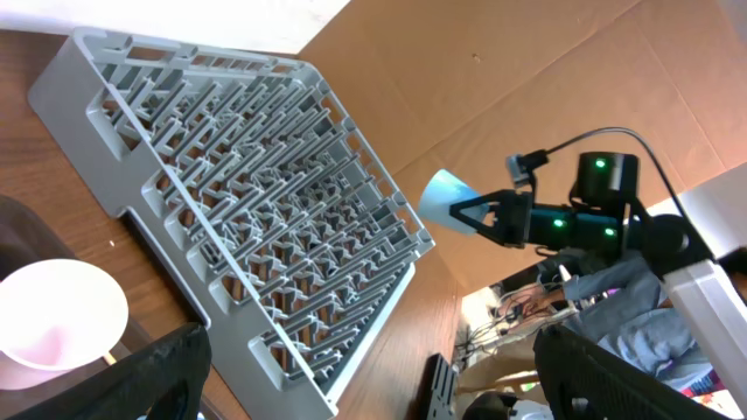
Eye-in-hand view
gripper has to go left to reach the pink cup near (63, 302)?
Yep.

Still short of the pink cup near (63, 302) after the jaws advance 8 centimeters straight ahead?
Yep.

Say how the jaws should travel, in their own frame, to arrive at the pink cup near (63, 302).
Left by 23.4 centimeters, then down by 11.4 centimeters, then forward by 15.1 centimeters.

